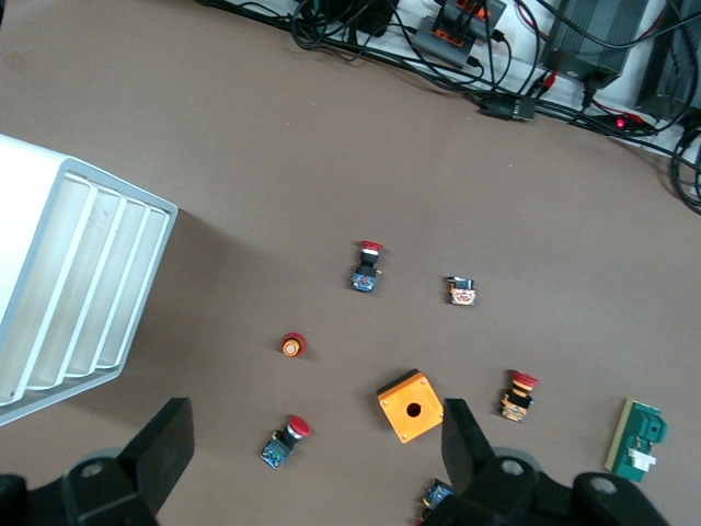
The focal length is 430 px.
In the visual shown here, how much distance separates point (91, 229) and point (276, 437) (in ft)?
1.30

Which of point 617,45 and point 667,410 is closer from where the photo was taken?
point 617,45

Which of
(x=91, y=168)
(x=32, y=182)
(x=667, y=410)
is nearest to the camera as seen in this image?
(x=32, y=182)

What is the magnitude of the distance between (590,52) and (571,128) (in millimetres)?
116

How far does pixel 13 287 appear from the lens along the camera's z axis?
397mm

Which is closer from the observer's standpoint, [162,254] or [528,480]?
[528,480]

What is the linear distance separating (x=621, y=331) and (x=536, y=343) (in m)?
0.15

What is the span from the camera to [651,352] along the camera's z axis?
0.70 m

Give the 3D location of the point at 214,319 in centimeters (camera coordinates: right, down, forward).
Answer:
(-22.4, 8.3, 68.1)

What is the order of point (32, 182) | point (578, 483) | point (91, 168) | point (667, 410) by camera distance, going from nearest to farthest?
point (578, 483)
point (32, 182)
point (91, 168)
point (667, 410)

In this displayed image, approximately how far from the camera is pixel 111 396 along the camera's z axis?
0.67 metres

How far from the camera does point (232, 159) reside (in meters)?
0.69

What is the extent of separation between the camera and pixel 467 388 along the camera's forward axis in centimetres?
69.1

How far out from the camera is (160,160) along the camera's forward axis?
0.69 m

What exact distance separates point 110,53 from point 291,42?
0.976ft

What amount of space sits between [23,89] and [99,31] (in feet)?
0.50

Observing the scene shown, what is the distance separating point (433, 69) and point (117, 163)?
538 mm

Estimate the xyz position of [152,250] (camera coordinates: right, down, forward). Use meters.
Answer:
(-0.311, -0.027, 0.655)

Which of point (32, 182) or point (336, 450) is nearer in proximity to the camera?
point (32, 182)

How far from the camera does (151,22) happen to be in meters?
0.69

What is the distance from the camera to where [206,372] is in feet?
2.23

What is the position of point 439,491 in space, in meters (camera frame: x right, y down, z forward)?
(0.135, 0.350, 0.660)

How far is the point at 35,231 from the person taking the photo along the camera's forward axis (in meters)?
0.40
